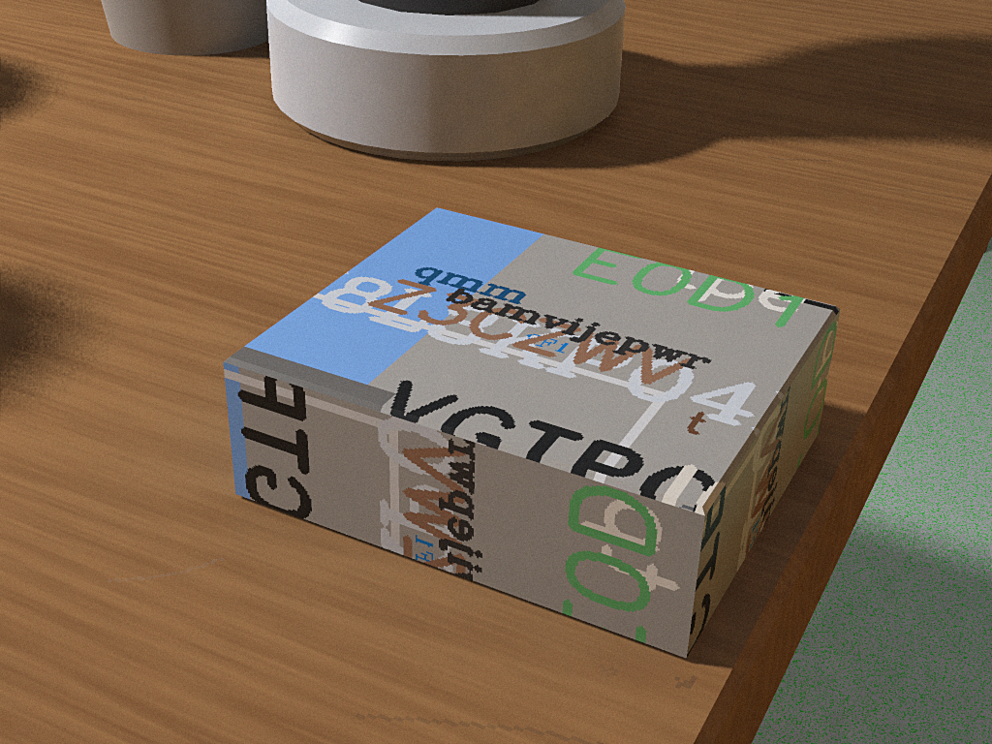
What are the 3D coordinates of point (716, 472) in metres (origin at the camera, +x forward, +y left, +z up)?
(0.200, -0.032, -0.015)

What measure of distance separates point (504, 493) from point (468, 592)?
2.1 cm

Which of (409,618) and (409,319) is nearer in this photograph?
(409,618)

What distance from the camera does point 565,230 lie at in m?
0.336

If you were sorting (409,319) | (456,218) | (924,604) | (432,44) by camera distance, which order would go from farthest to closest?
1. (924,604)
2. (432,44)
3. (456,218)
4. (409,319)

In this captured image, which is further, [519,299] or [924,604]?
[924,604]

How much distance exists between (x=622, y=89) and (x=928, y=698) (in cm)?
78.1

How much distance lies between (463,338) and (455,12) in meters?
0.165

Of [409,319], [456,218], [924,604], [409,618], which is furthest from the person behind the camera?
[924,604]

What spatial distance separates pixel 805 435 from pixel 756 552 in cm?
2.9

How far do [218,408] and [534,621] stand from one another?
0.277 ft

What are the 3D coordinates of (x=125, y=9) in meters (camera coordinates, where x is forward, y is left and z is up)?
(0.436, 0.119, 0.117)

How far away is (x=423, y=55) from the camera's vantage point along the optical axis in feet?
1.156

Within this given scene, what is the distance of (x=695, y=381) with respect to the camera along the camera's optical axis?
22.2 centimetres

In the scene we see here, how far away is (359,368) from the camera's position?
0.730ft

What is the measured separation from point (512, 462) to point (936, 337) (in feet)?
0.551

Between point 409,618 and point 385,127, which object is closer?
point 409,618

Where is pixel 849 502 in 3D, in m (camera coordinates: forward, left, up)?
(0.264, -0.069, -0.025)

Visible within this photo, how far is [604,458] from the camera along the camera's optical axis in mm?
202

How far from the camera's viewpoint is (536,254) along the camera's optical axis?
260mm

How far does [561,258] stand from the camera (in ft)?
0.849

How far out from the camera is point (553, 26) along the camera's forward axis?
0.362 m

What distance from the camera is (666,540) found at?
19.8cm
